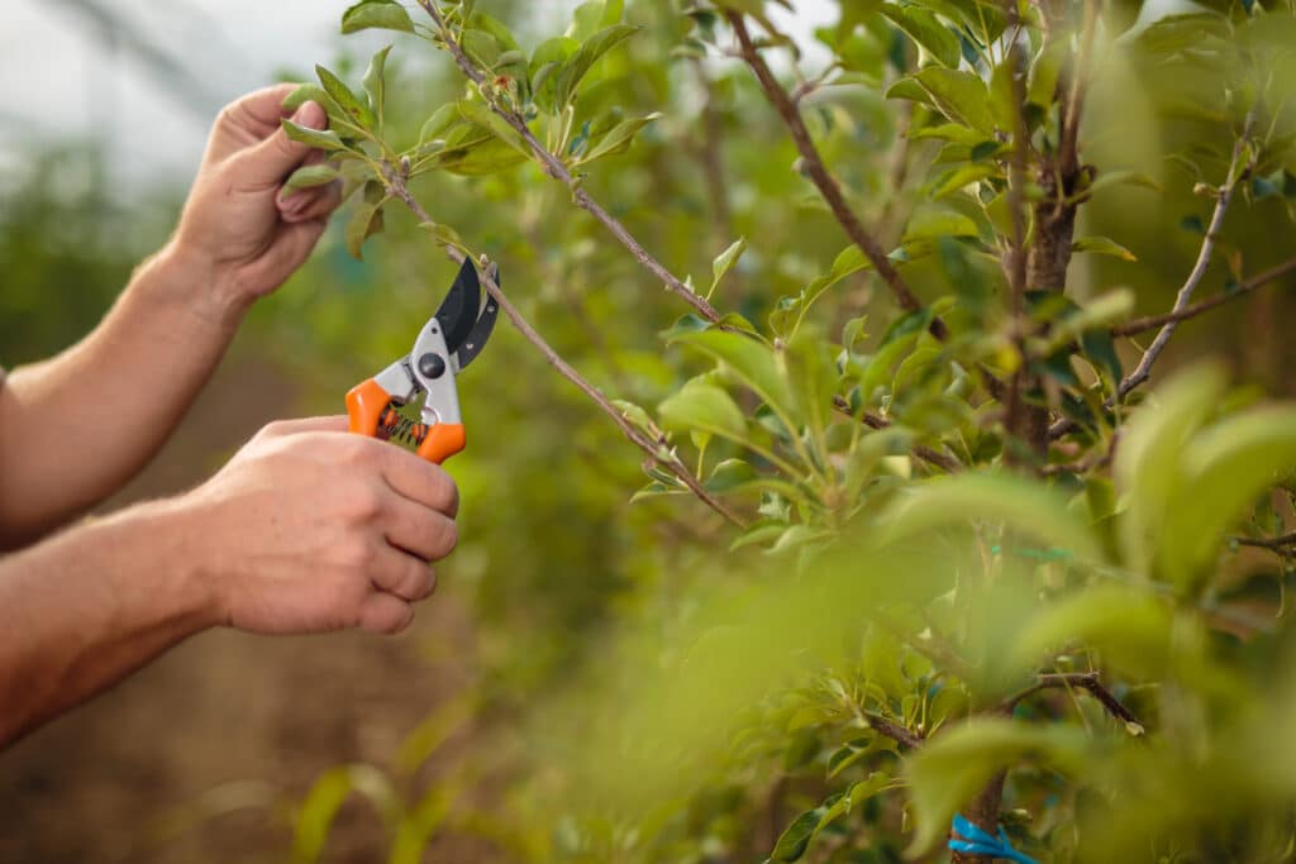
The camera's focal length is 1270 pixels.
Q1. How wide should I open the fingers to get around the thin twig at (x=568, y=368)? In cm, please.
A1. Roughly 0.5 centimetres

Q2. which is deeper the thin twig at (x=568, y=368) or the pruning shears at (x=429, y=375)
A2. The pruning shears

